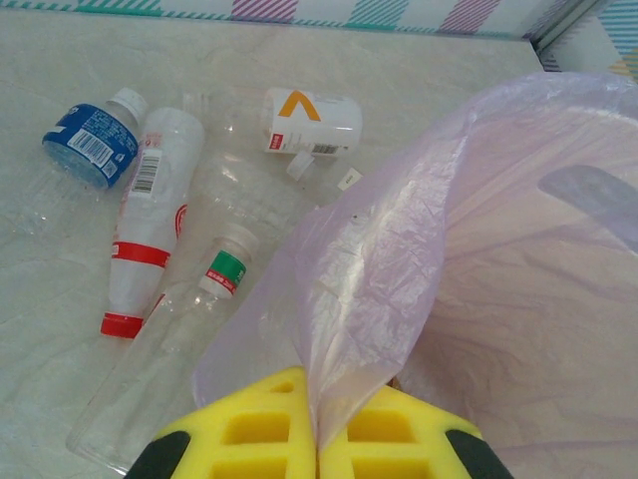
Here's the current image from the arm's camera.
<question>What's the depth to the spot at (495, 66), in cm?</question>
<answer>65.0 centimeters.</answer>
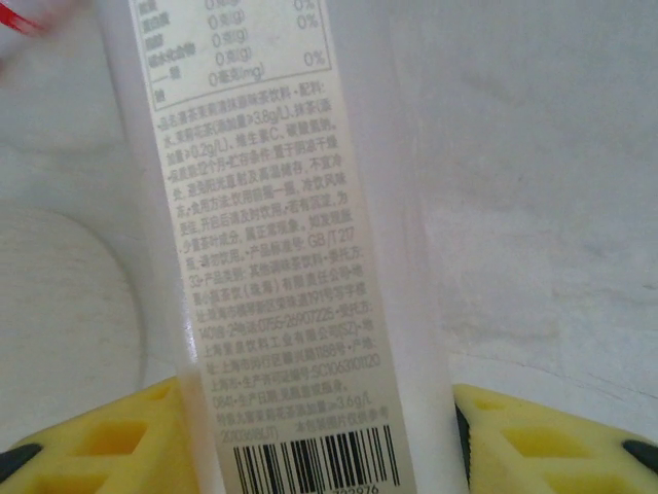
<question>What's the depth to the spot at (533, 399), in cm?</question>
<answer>23.2 centimeters.</answer>
